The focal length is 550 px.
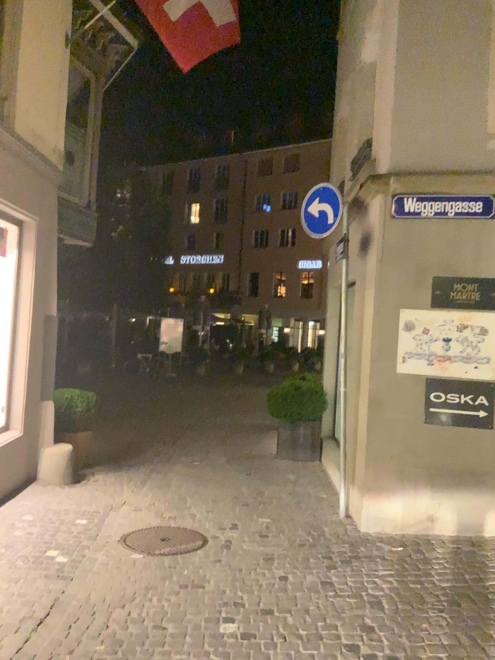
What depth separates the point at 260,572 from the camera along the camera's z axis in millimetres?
3871

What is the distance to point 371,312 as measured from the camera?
195 inches

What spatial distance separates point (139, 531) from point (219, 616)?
155 cm

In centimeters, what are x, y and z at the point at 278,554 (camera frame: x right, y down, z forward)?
(24, 175, 420)

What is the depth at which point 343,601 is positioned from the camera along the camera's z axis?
3463mm

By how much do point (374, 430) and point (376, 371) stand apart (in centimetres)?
53

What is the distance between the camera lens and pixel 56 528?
463 centimetres

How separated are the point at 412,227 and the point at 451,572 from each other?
2797mm

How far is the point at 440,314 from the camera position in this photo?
4781mm

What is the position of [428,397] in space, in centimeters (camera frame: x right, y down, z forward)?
(158, 65, 483)

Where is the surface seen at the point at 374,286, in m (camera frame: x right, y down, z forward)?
(1.14, -0.33, 4.96)

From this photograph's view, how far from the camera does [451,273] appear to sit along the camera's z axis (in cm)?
476

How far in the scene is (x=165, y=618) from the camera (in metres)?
3.21

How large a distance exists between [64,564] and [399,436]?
290 cm

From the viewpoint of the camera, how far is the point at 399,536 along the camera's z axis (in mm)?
4645

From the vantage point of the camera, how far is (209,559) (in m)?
4.07
